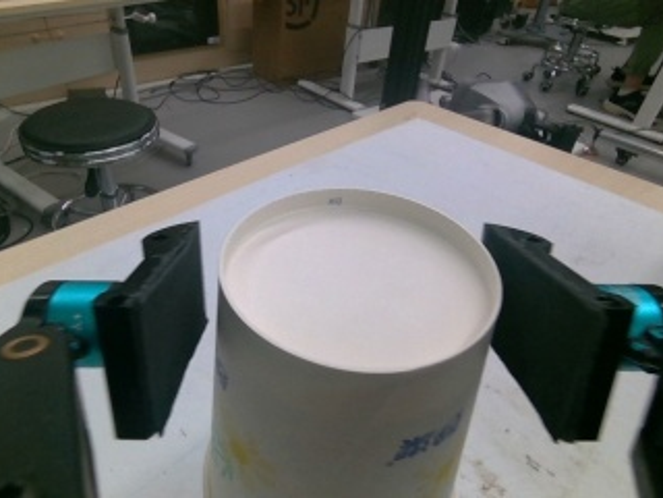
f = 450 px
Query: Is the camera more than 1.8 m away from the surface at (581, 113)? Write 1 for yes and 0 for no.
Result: 1
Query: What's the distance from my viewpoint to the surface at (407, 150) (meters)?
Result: It's about 0.57 m away.
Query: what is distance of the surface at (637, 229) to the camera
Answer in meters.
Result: About 0.48 m from the camera.
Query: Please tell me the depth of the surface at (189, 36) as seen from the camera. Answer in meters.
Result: It's roughly 2.44 m from the lens.
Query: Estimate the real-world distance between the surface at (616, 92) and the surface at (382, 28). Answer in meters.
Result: approx 1.49 m
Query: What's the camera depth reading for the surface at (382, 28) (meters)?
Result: It's about 2.14 m away.
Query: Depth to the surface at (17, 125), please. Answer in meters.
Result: Roughly 1.84 m from the viewpoint.
